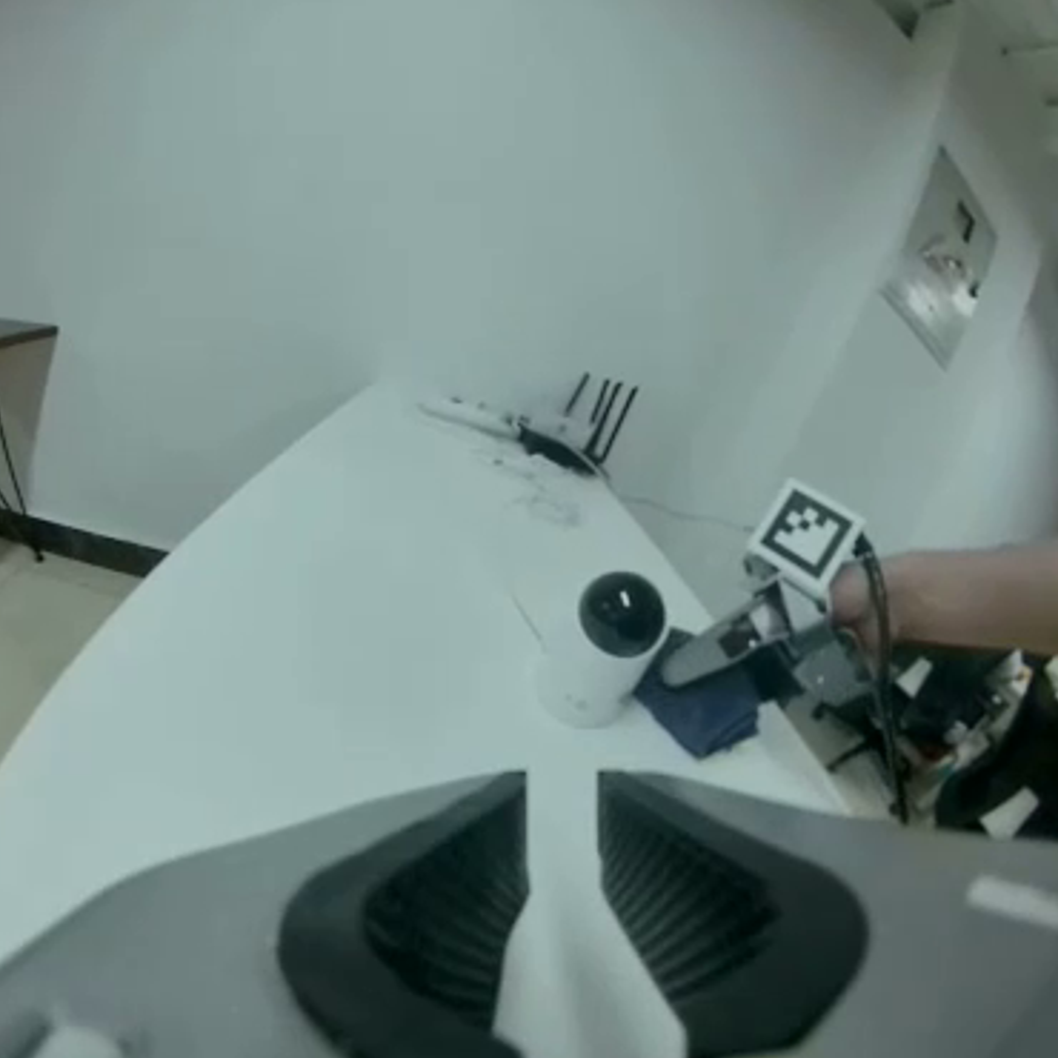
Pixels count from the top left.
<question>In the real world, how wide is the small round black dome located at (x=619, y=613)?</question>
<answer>approx. 5.2 cm</answer>
